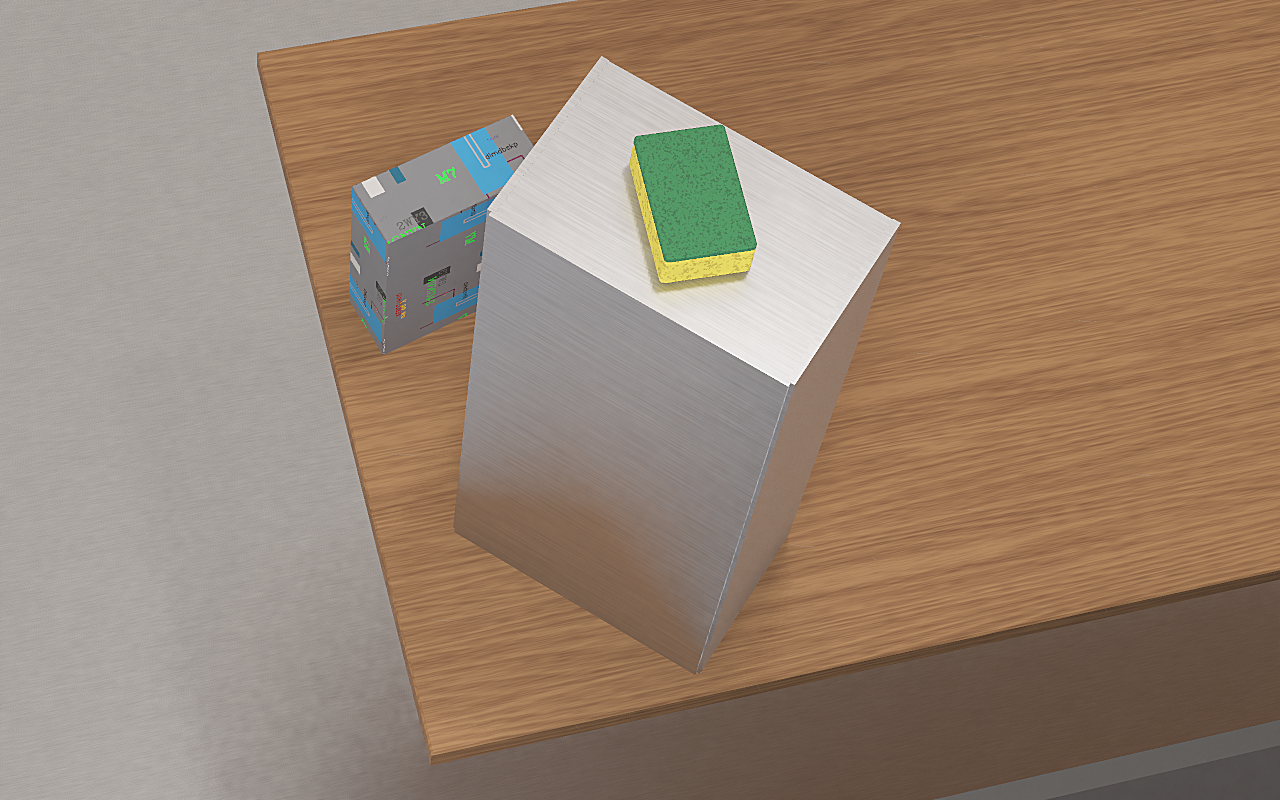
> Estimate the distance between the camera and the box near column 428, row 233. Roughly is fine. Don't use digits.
Two hundred fifty-three centimetres.
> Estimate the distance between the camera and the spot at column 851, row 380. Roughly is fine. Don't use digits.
Two hundred seventy-three centimetres.
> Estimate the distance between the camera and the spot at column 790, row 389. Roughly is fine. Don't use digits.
Two hundred eight centimetres.
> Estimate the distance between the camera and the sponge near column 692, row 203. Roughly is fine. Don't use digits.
Two hundred nine centimetres.
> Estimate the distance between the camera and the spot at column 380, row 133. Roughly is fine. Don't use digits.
Two hundred eighty centimetres.
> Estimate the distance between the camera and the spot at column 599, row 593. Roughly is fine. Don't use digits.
Two hundred fifty-five centimetres.
